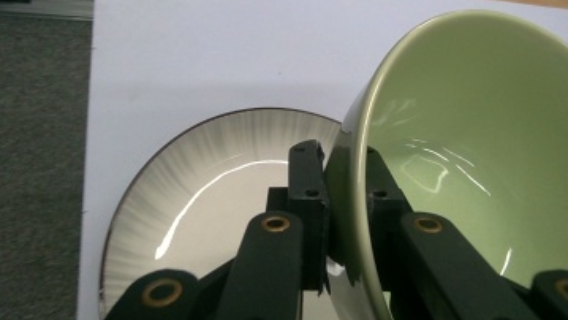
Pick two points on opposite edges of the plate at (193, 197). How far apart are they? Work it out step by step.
Actual size ≈ 13.9 cm
Opposite edges: (100, 310), (280, 109)
Size in pixels = √((280 − 100)² + (310 − 109)²) = 270 px
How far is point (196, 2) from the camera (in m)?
0.29
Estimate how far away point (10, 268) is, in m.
0.69
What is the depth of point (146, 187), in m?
0.17
